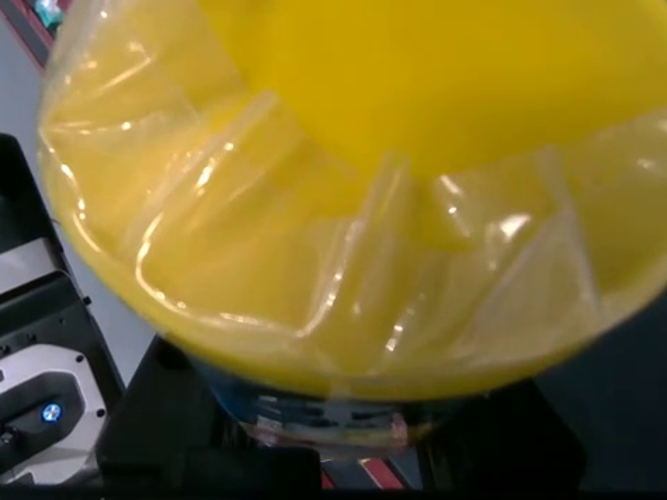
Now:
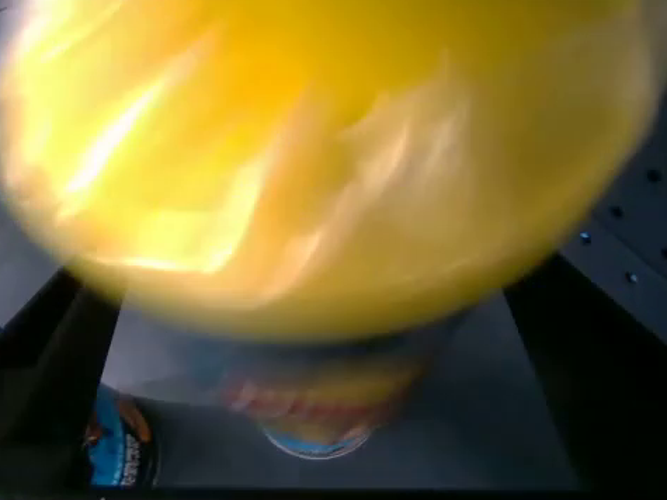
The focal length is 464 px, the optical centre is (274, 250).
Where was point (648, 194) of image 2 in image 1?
out of view
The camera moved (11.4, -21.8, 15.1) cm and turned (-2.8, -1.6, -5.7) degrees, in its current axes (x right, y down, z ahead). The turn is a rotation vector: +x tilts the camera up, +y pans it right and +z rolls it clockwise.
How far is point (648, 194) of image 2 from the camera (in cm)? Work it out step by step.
In image 1: out of view, so can't triangulate
Depth ≈ 17.8 cm
